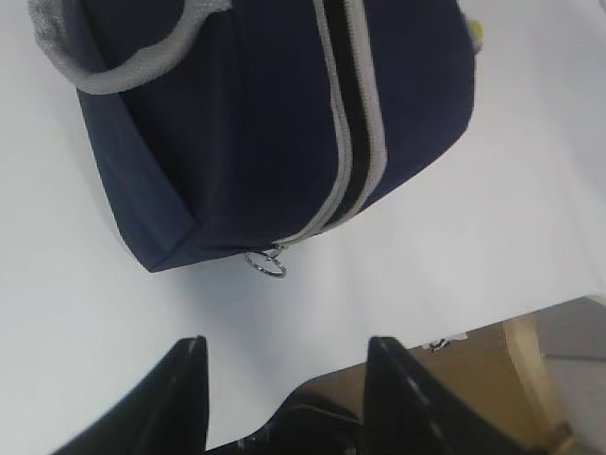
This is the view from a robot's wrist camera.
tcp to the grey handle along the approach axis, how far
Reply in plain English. 12.1 centimetres forward.
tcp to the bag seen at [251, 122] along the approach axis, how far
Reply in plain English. 11.1 centimetres forward.
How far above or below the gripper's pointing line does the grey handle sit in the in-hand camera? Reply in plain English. Estimate: 6.7 centimetres up.
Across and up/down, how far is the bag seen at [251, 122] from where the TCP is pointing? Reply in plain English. Approximately 1.4 centimetres left and 4.4 centimetres up.
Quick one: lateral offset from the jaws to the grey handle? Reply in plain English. Close to 5.2 centimetres left.
